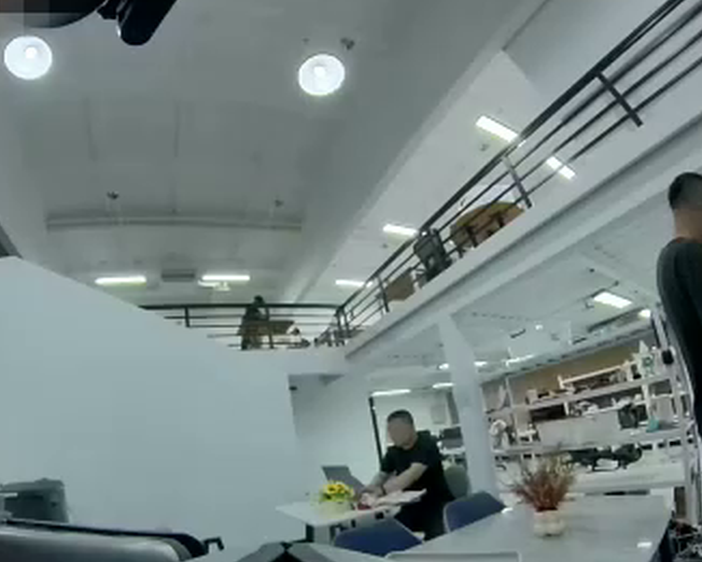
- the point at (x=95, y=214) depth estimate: 5.17 metres
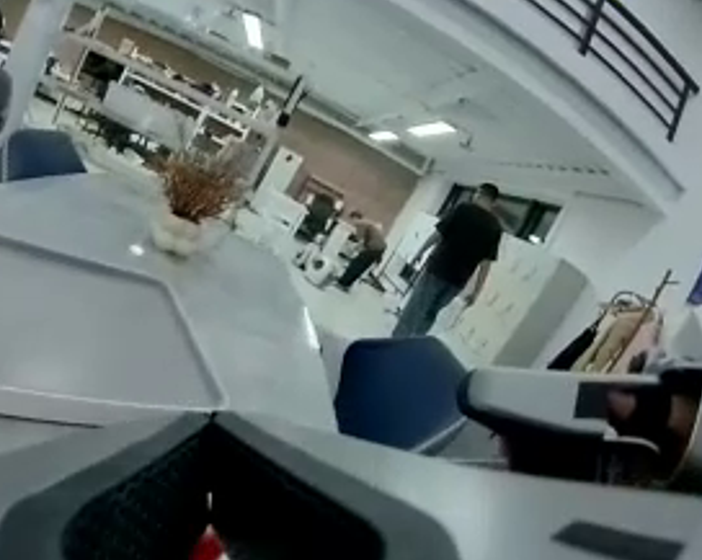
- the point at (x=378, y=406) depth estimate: 0.91 metres
